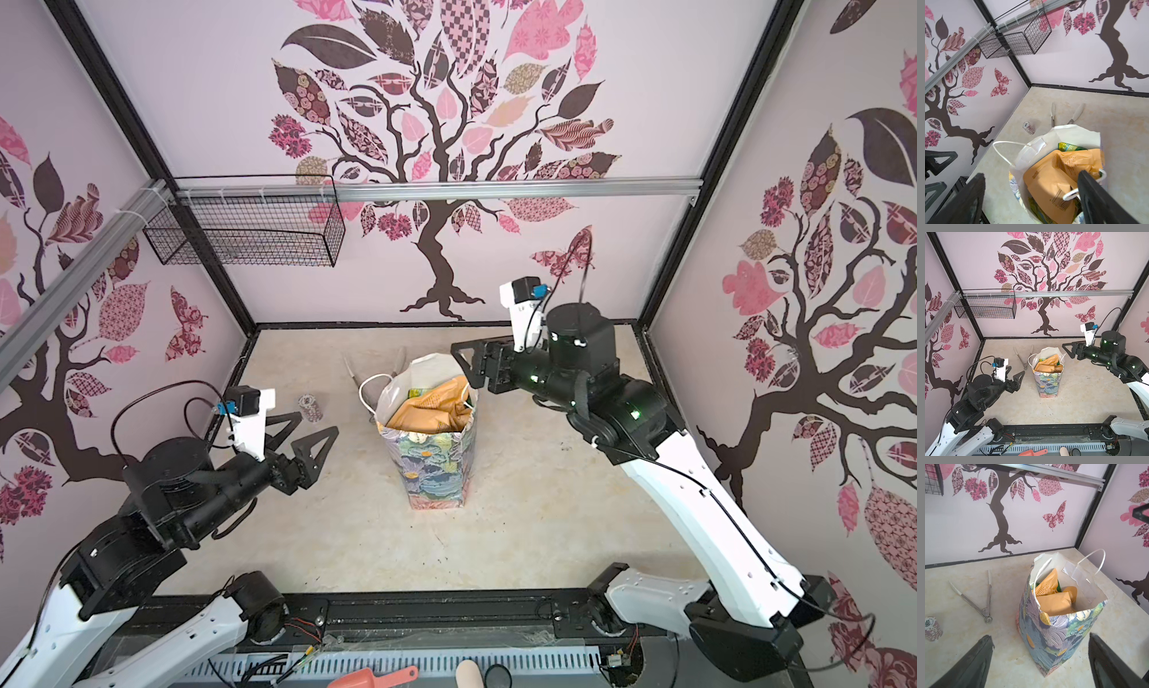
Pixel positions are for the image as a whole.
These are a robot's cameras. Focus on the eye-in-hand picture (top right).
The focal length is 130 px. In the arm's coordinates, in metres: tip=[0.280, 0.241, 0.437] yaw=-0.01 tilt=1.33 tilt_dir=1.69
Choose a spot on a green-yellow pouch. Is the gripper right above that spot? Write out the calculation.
Green-yellow pouch: pixel (1069, 146)
Going straight down, the gripper lands at: (1079, 216)
Offset right in the picture ~ 0.000 m
Offset up in the picture ~ 0.154 m
Picture right, in the arm's axes = (cos(yaw), sin(yaw)) = (cos(-0.01), sin(-0.01)) = (1.000, -0.010)
Picture up, in the arm's axes = (-sin(yaw), cos(yaw)) = (0.010, 1.000)
Move = offset right * picture right + offset up * picture up = 0.000 * (1.000, -0.010) + 0.154 * (0.010, 1.000) = (0.002, 0.154) m
New position = tip + move = (0.280, 0.241) + (0.002, 0.154) = (0.282, 0.395) m
Length of the move = sqrt(0.002**2 + 0.154**2) = 0.154 m
Lined up (within 0.02 m)? 0.154 >= 0.02, so no
